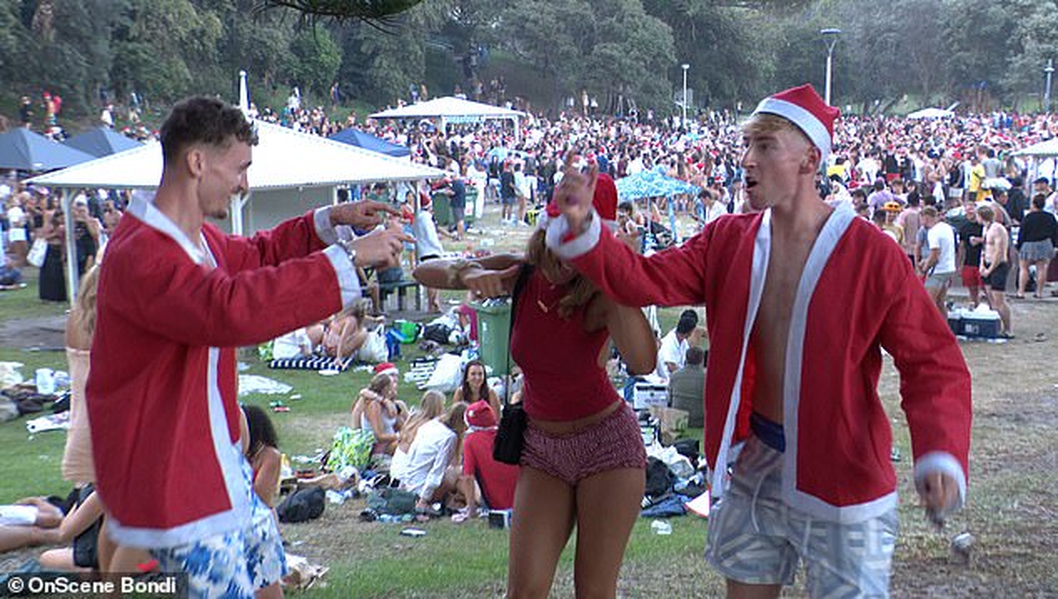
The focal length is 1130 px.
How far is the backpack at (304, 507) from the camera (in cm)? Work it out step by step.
Edge pixels: (277, 507), (325, 507)
Actual size: about 34.4 cm
Apparent size = 325 - 277 = 48 px
Depth = focal length * actual size / apparent size = 1130 * 34.4 / 48 = 809.8 cm
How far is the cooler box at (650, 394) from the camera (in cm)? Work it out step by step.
Edge pixels: (633, 395), (668, 395)
Actual size: about 36.3 cm
Apparent size = 668 - 633 = 35 px
Depth = focal length * actual size / apparent size = 1130 * 36.3 / 35 = 1172.0 cm
